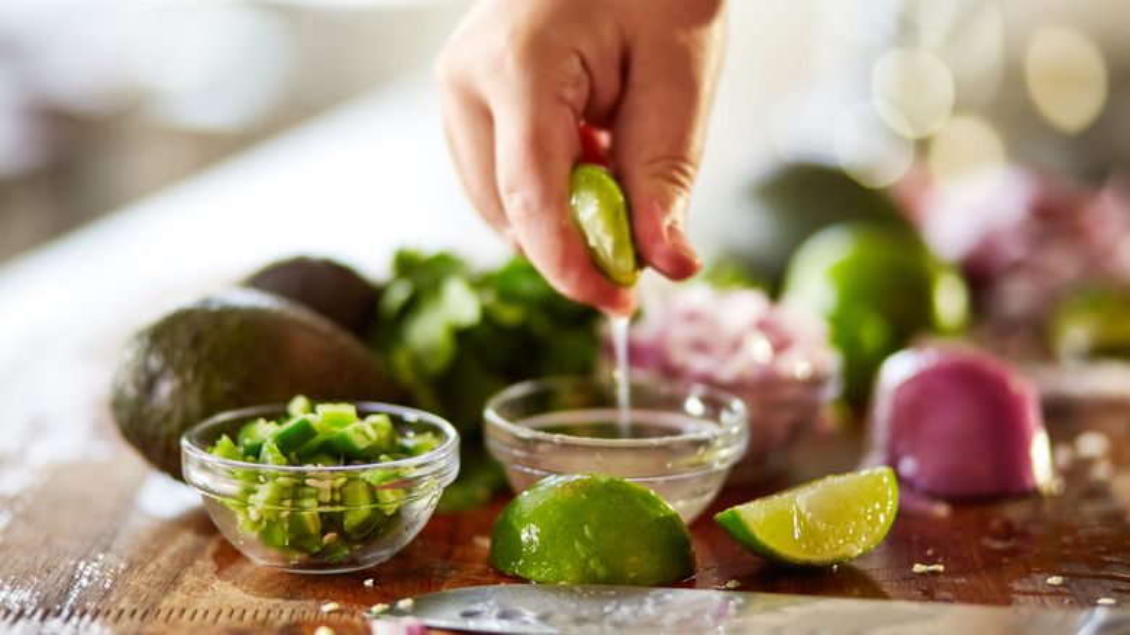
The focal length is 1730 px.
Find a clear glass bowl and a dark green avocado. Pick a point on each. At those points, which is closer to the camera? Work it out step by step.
Clear glass bowl: at (320, 496), depth ≈ 46.7 cm
Dark green avocado: at (233, 367), depth ≈ 53.3 cm
Depths: 46.7 < 53.3
Closer: clear glass bowl
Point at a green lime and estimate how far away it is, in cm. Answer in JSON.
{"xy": [591, 534], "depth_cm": 47.2}
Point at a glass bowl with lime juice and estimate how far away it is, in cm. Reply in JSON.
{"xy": [620, 435], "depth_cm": 56.5}
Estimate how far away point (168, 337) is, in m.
0.53
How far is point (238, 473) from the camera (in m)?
0.47
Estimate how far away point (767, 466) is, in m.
0.60
